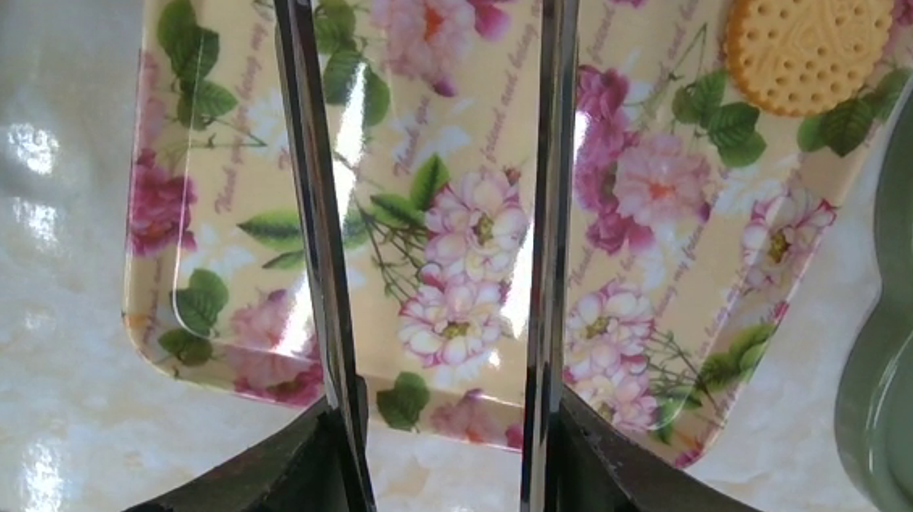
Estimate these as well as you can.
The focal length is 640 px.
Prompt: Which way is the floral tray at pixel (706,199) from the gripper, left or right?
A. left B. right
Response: B. right

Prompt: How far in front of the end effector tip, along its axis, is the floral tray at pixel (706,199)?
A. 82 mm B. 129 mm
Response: A. 82 mm

